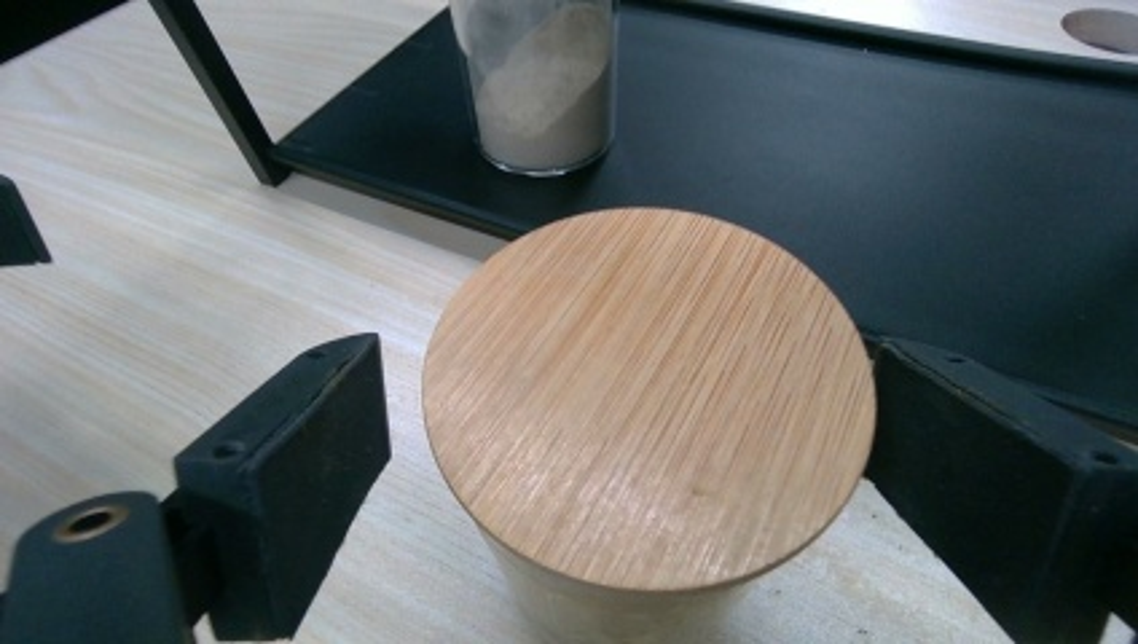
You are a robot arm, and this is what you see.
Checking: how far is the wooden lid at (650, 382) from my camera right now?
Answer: Approximately 3.5 in.
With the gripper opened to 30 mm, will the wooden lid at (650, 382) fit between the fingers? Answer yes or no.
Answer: No.
